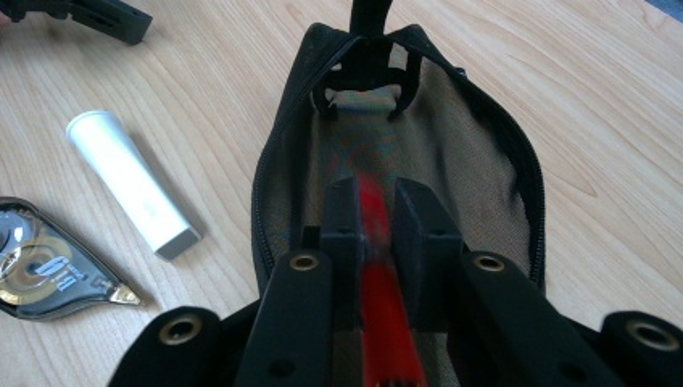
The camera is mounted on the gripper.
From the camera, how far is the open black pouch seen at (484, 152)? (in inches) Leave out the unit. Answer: 5.4
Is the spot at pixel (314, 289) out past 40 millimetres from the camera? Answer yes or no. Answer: Yes
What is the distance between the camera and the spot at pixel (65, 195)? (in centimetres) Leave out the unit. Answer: 18.7
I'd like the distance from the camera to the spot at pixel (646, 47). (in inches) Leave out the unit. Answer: 10.2
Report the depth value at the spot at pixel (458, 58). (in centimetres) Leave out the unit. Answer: 24.6
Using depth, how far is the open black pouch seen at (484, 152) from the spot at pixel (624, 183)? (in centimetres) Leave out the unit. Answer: 12.9
